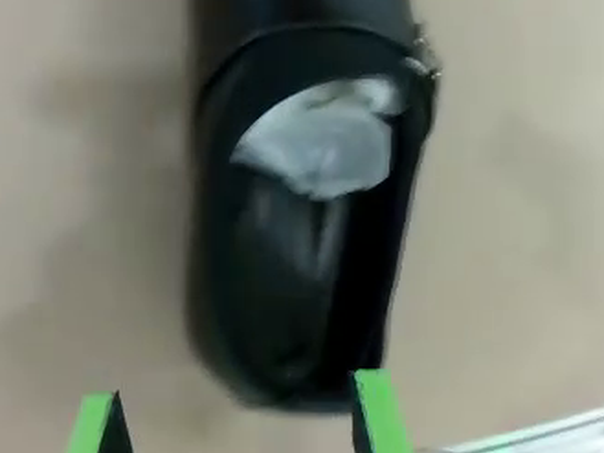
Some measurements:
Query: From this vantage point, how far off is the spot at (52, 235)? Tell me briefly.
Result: Looks like 25.5 cm.
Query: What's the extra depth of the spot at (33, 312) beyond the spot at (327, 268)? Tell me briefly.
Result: Estimated 3.8 cm.
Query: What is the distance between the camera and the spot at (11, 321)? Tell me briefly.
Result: Roughly 25.4 cm.
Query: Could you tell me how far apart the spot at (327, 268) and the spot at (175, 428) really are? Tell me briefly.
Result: approx 12.0 cm
